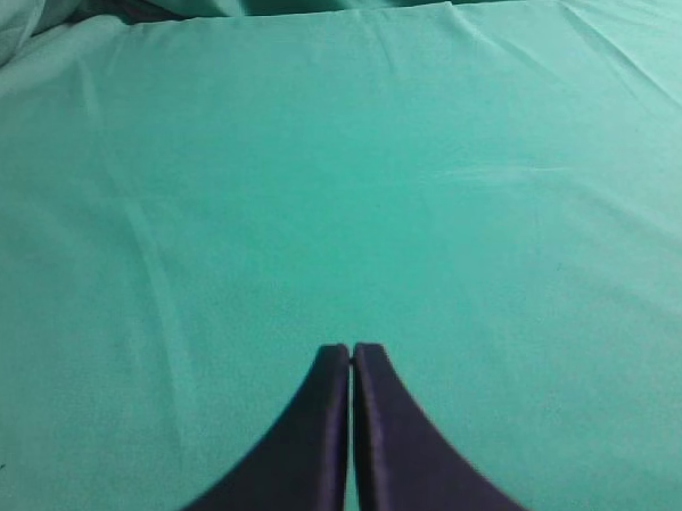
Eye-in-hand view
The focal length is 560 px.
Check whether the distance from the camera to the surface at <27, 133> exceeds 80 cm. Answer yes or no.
No.
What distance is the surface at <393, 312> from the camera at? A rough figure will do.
It's about 30 cm away.
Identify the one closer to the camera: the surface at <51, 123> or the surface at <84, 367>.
The closer one is the surface at <84, 367>.
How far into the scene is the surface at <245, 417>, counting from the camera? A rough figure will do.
Close to 27 cm.
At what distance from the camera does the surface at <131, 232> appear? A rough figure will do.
That's 36 cm.
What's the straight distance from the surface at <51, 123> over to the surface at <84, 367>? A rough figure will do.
It comes to 24 cm.
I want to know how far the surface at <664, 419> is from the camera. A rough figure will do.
Looks like 26 cm.
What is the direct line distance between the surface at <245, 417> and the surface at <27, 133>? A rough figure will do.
approx 31 cm
